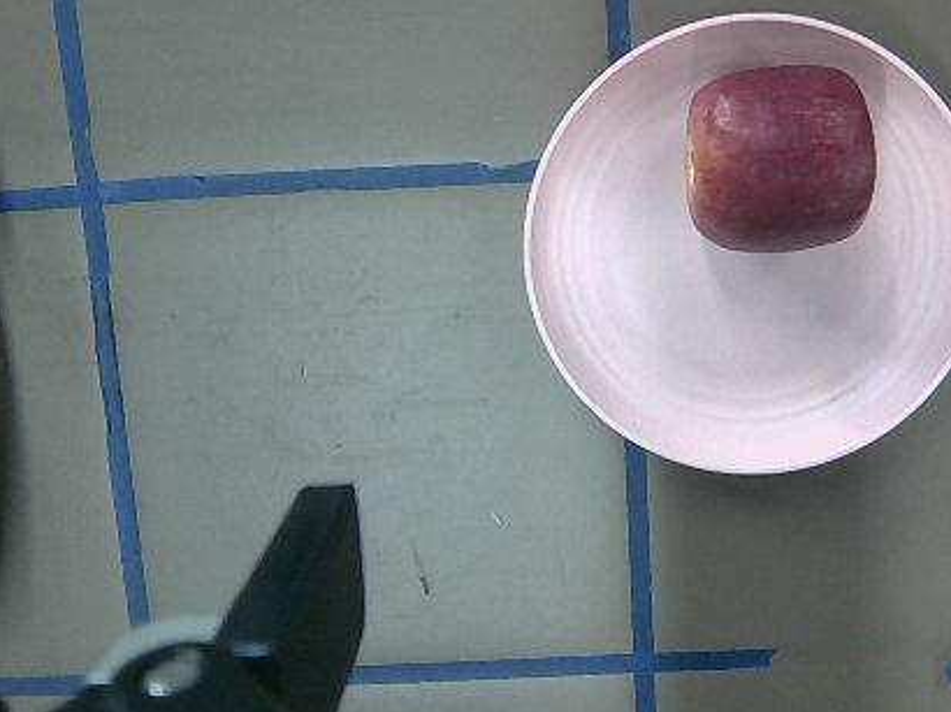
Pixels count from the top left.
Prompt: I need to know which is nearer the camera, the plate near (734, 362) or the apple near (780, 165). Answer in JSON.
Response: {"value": "apple"}

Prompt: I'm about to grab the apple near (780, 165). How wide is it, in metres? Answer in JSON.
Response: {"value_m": 0.069}

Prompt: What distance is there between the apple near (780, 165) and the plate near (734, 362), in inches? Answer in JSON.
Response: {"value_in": 4.8}

